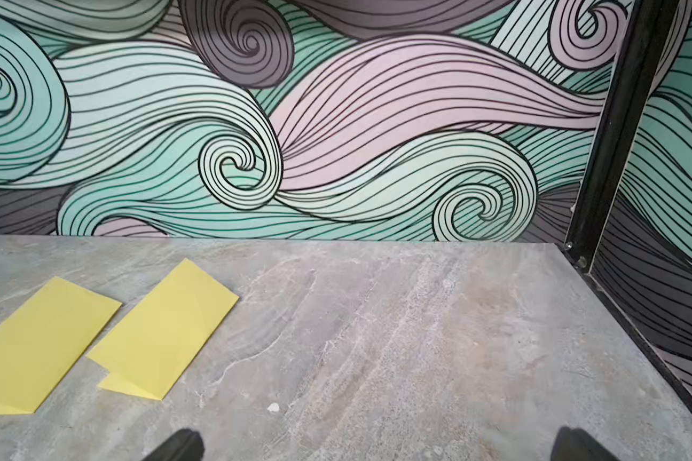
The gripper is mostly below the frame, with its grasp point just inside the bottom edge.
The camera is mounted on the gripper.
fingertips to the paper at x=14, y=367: 14 inches
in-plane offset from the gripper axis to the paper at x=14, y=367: left 12 inches; down 5 inches
